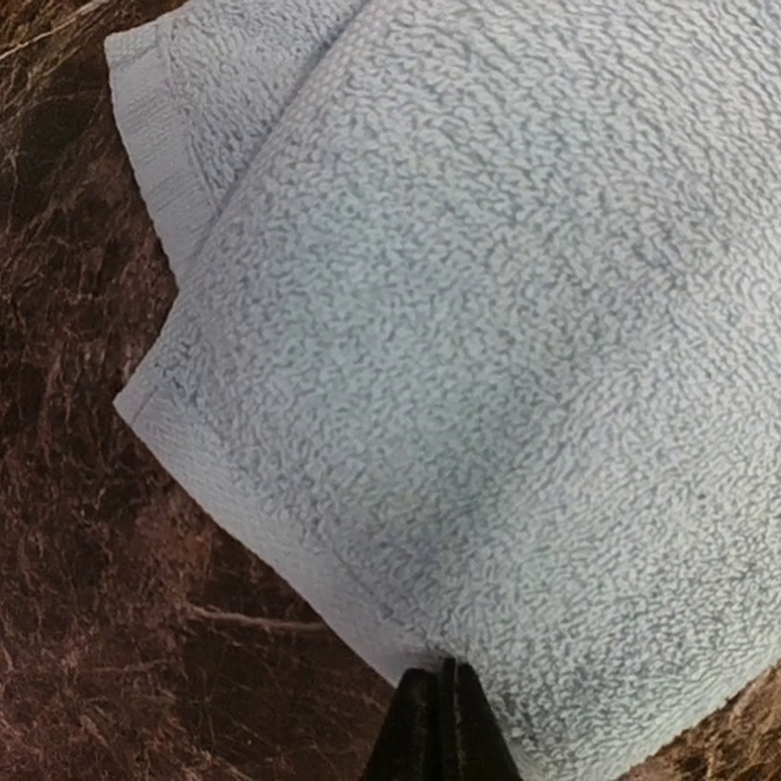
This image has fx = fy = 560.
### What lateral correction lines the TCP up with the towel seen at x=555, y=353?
0.017m right

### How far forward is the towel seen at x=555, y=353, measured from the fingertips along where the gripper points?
0.018m

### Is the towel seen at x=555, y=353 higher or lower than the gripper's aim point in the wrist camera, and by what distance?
0.058m up

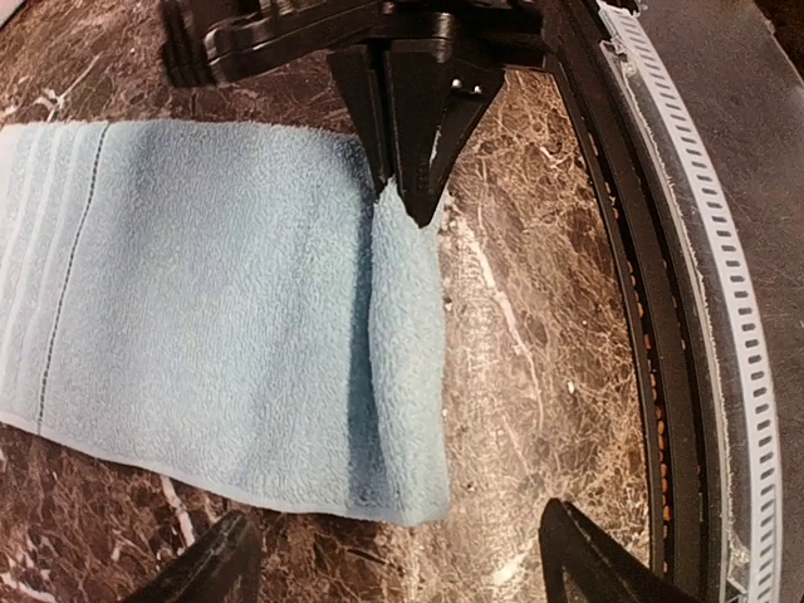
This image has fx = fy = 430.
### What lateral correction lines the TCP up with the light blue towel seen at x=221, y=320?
0.071m left

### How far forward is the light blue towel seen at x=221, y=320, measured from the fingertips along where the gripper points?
0.085m

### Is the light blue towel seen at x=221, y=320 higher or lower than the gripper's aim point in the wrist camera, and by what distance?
0.013m up

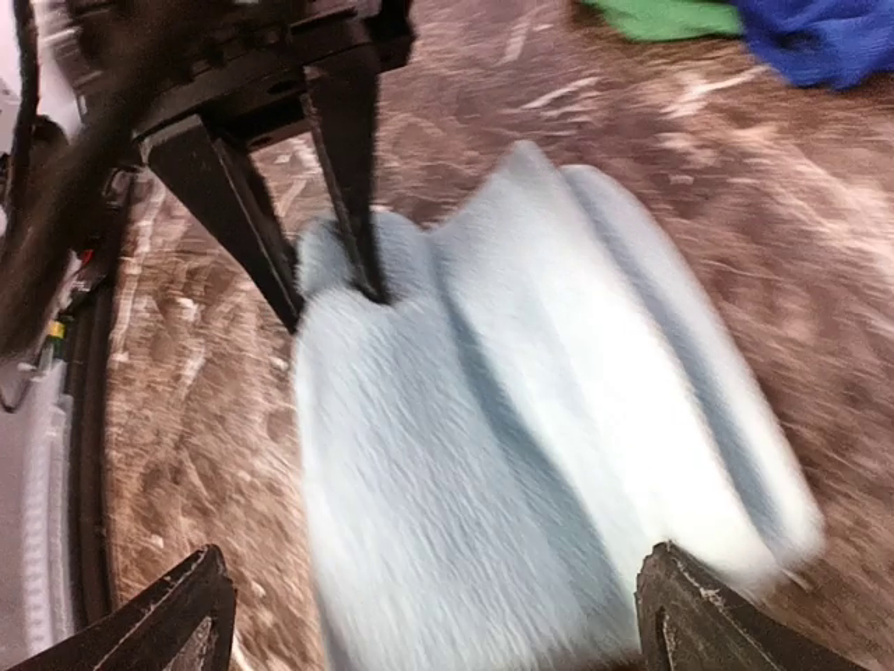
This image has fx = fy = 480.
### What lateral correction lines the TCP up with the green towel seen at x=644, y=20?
0.108m right

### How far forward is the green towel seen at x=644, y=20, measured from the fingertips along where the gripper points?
0.184m

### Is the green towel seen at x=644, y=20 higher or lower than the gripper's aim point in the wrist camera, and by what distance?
0.151m up

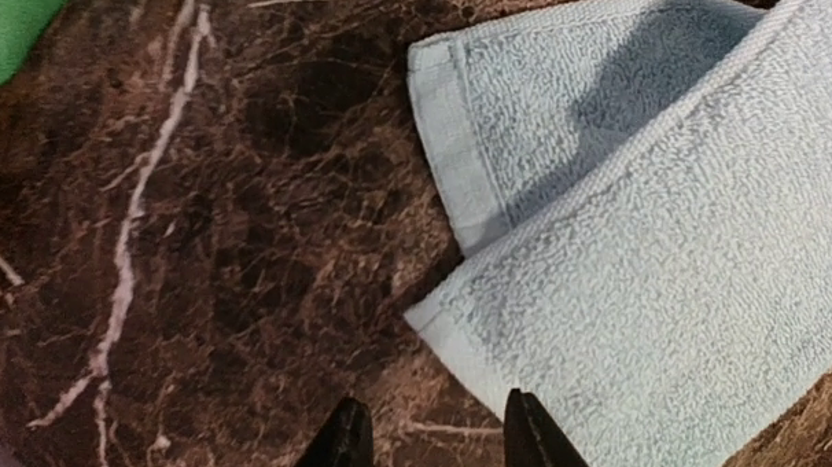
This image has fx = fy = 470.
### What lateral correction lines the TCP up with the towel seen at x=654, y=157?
0.056m right

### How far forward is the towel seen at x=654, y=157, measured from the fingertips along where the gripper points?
0.042m

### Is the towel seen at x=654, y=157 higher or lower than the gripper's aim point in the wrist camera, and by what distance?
0.043m up

